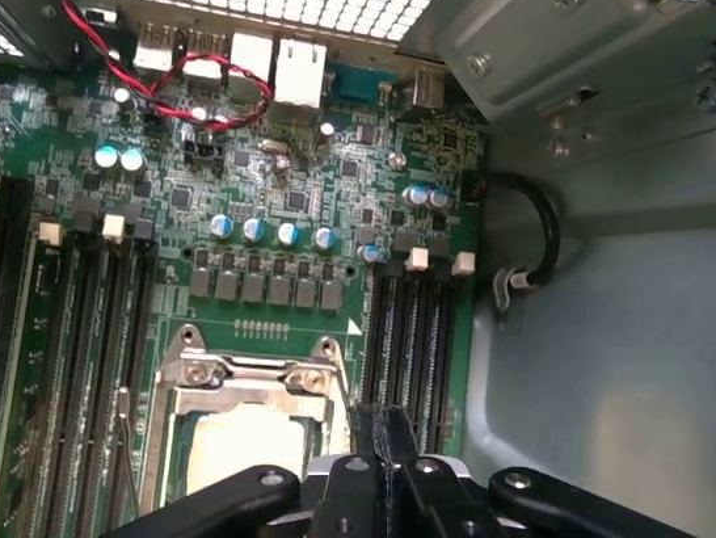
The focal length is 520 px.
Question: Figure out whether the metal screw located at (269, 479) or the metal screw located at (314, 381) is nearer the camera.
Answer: the metal screw located at (269, 479)

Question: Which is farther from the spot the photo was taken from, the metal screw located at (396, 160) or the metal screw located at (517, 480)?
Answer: the metal screw located at (396, 160)

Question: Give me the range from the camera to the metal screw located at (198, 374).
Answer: 19.9 centimeters

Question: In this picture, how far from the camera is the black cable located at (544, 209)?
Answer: 17.9 centimeters

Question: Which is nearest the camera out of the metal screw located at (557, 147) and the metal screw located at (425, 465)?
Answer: the metal screw located at (425, 465)

